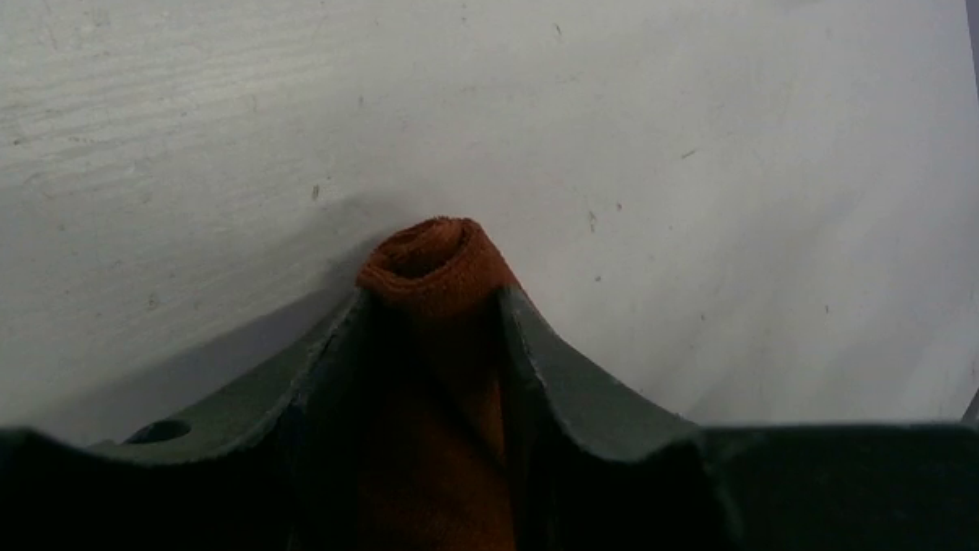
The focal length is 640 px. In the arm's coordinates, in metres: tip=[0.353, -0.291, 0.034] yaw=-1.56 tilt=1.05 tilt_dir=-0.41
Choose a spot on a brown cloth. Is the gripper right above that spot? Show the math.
Brown cloth: at (434, 486)
Where the gripper would land: (436, 295)
Gap right in the picture ~ 0.005 m
Gap up in the picture ~ -0.048 m
Picture right, in the arm's axes = (cos(yaw), sin(yaw)) = (cos(-1.56), sin(-1.56)) = (0.011, -1.000)
Picture up, in the arm's axes = (-sin(yaw), cos(yaw)) = (1.000, 0.011)
Move = gap right * picture right + gap up * picture up = 0.005 * (0.011, -1.000) + (-0.048) * (1.000, 0.011) = (-0.048, -0.006) m
Target = tip + move = (0.353, -0.291) + (-0.048, -0.006) = (0.305, -0.297) m
Distance to move = sqrt((-0.048)**2 + (-0.006)**2) = 0.048 m
Lined up (within 0.02 m)? 0.048 >= 0.02, so no
